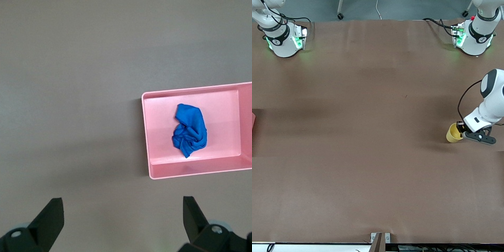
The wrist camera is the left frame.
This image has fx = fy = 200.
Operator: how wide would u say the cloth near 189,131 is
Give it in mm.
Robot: about 96mm
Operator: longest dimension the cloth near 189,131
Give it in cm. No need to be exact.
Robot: about 16cm
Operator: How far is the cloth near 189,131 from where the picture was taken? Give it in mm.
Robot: about 603mm
